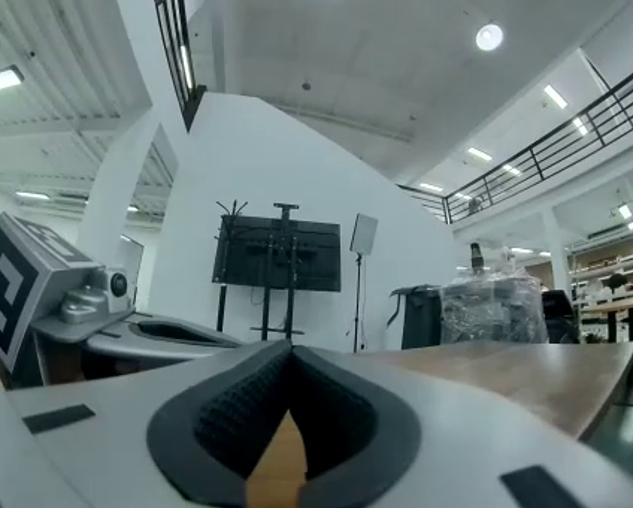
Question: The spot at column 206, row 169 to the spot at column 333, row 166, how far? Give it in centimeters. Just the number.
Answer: 152.6

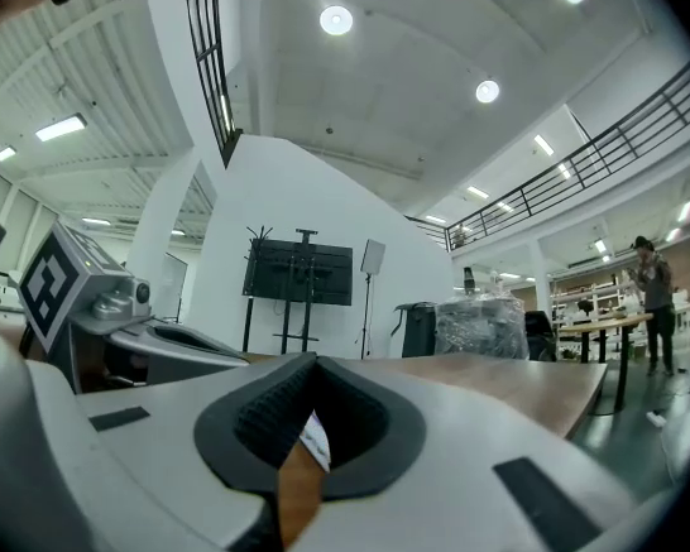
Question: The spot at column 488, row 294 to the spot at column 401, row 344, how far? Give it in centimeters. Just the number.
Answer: 141.1

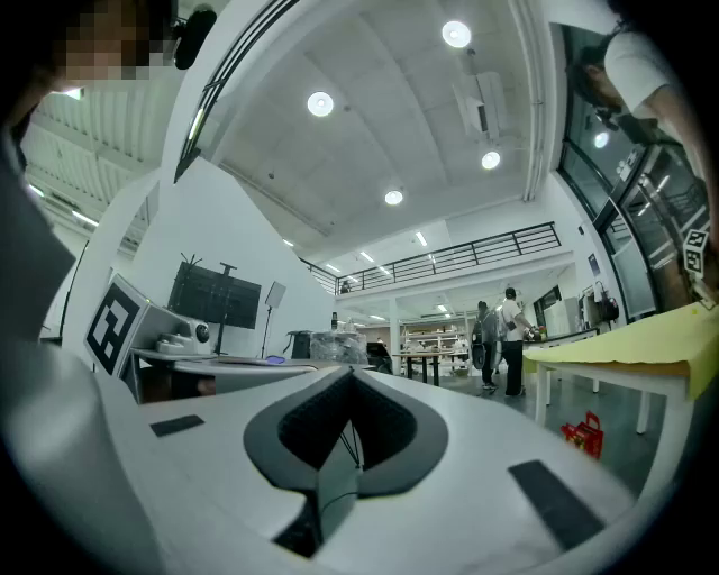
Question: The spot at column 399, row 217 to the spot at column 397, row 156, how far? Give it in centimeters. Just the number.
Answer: 203.9

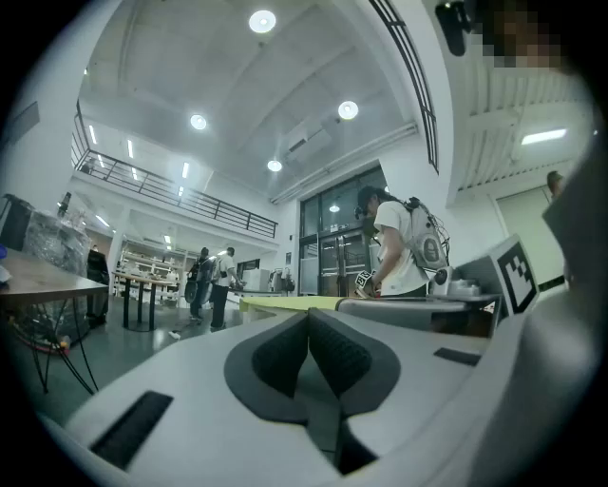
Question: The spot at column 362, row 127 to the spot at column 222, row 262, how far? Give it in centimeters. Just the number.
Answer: 524.0

